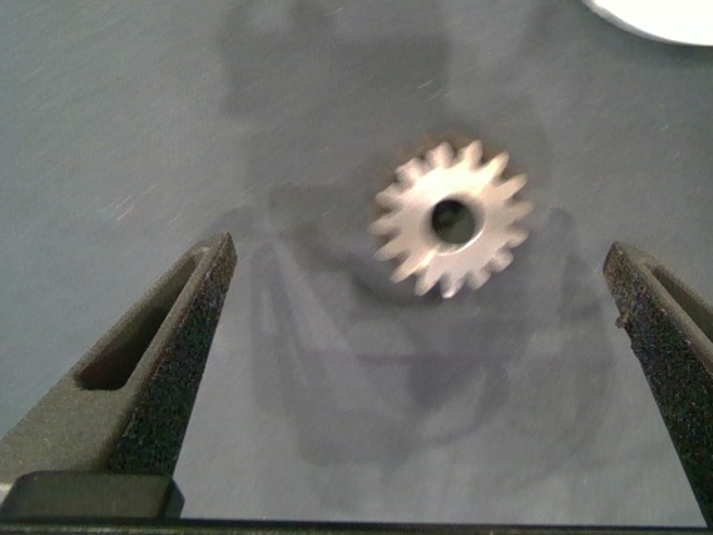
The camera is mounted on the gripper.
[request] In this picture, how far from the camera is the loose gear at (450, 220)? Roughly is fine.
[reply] about 0.14 meters
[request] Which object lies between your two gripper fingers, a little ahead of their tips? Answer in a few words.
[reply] A toothed gear
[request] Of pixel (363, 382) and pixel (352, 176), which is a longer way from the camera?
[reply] pixel (363, 382)
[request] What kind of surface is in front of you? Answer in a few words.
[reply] A flat, dark grey surface with light scratches
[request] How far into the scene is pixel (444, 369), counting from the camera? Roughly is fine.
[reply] about 0.18 meters
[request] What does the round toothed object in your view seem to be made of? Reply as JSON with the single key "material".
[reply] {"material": "metal"}
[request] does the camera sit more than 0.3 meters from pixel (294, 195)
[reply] no
